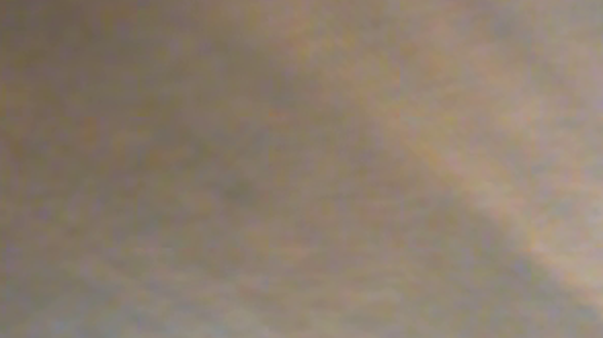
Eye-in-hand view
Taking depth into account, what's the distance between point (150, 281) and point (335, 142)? It comes to 64 mm.
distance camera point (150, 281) Approximately 167 mm.
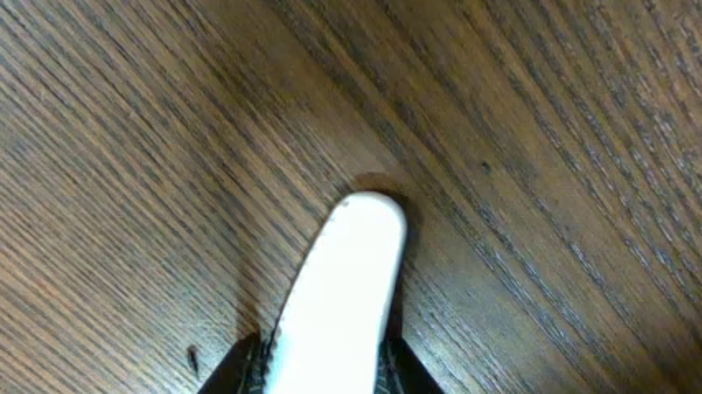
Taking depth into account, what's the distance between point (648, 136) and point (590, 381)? It comes to 47 mm.
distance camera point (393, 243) Approximately 85 mm.
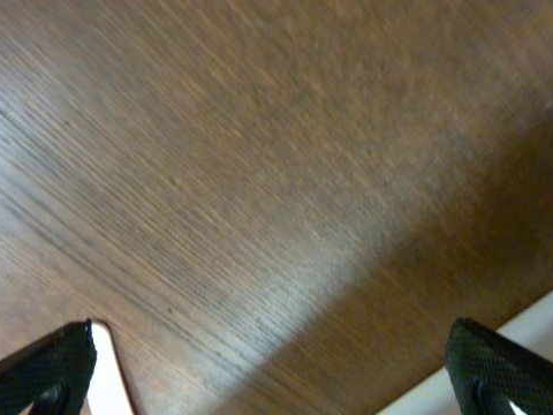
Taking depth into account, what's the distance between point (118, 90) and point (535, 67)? It comes to 138 mm.
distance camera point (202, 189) Approximately 142 mm.
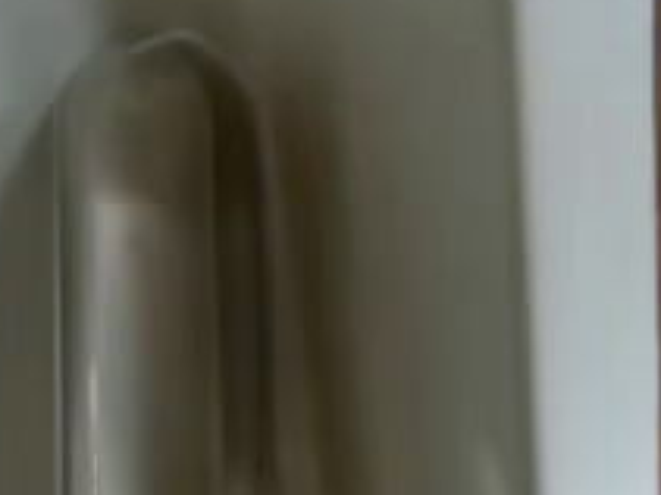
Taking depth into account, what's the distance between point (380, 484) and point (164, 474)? It comes to 34 mm.
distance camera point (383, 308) Approximately 150 mm.
